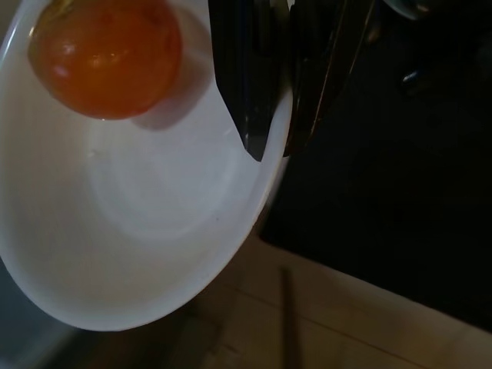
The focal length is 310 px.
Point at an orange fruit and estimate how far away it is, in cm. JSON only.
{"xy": [106, 58], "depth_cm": 11.4}
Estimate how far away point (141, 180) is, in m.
0.152
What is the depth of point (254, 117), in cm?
7.5
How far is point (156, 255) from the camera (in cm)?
12.8
